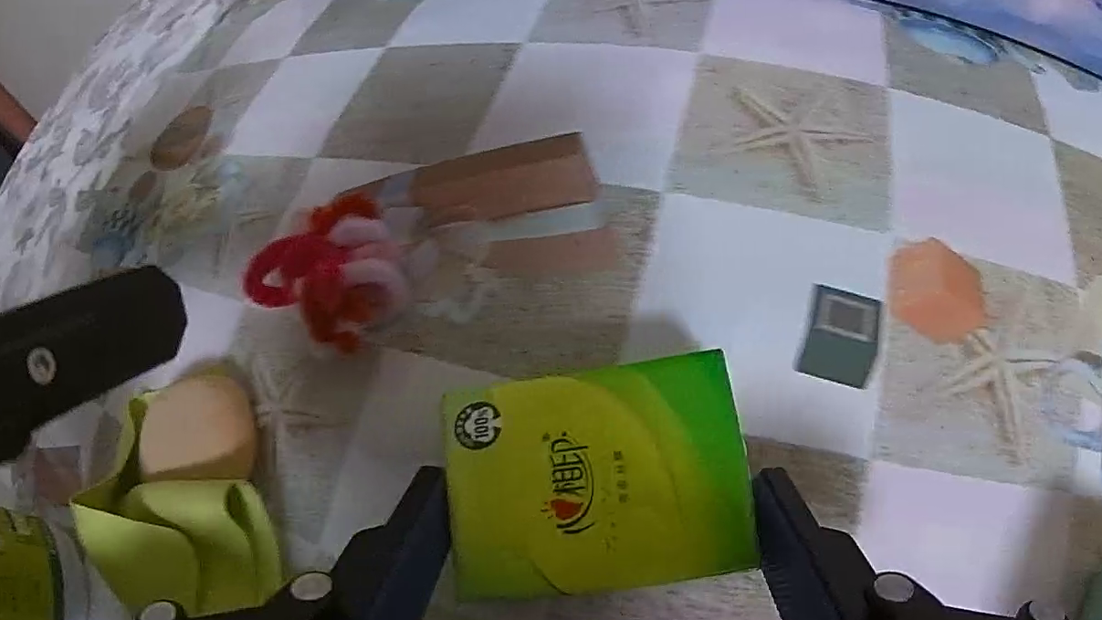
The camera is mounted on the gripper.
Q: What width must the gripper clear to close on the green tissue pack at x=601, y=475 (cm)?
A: 6.0
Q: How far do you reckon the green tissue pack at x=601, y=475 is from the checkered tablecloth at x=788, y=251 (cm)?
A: 7.9
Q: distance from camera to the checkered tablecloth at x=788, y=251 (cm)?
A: 14.3
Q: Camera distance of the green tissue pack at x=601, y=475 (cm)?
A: 10.6
